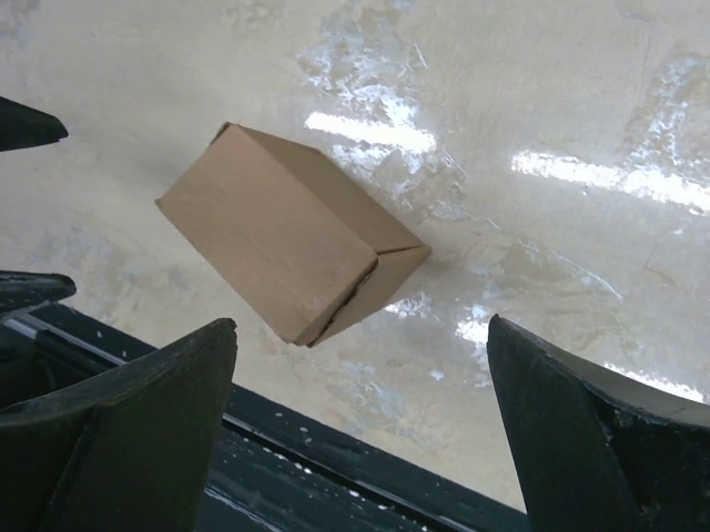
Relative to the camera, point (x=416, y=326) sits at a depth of 306mm.
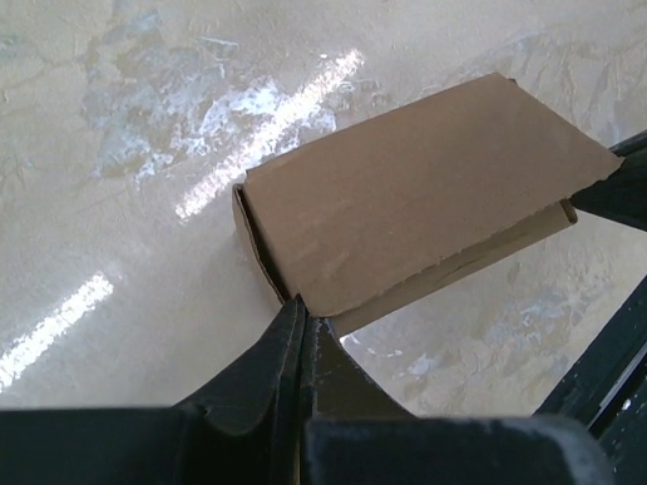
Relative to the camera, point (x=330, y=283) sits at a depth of 143mm.
